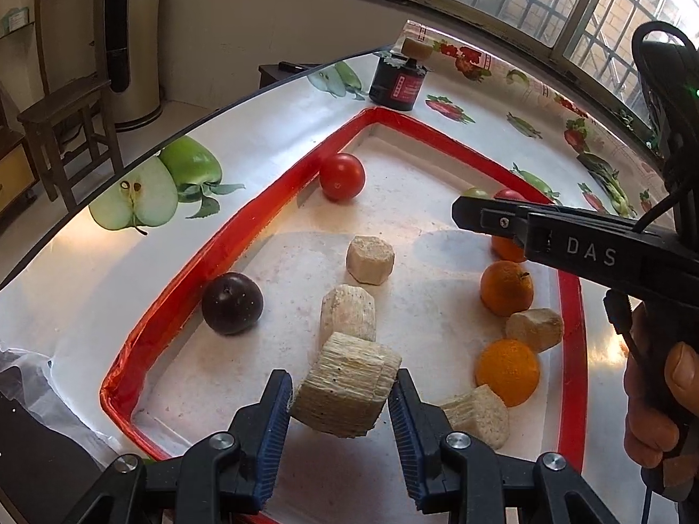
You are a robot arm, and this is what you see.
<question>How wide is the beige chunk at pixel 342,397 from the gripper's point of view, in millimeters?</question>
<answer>26 mm</answer>
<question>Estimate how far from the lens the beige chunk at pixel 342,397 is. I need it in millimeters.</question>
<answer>102 mm</answer>
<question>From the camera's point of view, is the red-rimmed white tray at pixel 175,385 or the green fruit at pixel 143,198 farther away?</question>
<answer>The green fruit</answer>
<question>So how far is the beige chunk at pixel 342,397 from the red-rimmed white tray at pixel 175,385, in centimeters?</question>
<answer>7.6 cm</answer>
